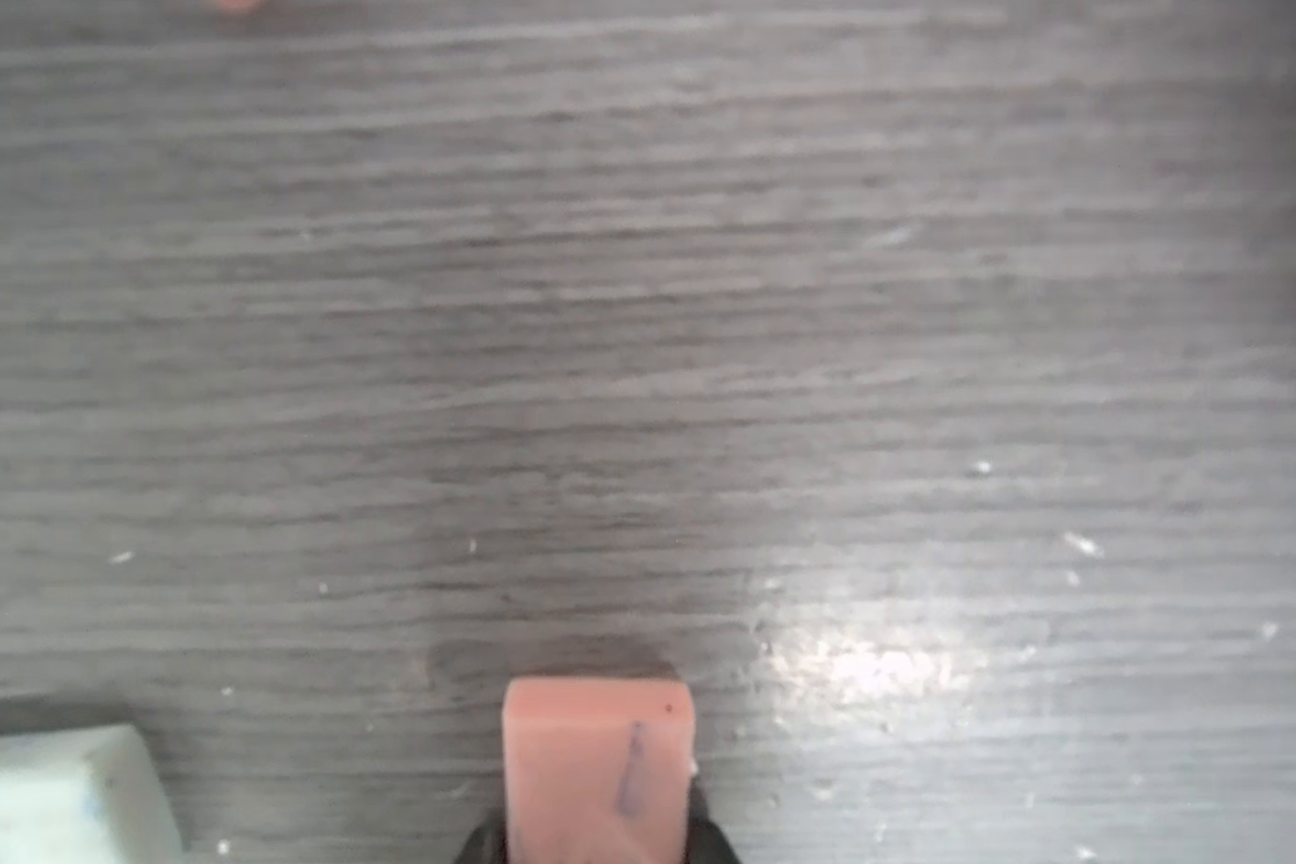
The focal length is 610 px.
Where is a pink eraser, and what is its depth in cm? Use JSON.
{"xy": [595, 739], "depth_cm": 7.8}
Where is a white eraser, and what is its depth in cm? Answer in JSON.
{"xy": [15, 827], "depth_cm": 8.4}
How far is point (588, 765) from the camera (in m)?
0.079
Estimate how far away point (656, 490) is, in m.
0.076
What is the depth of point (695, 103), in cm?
6.4
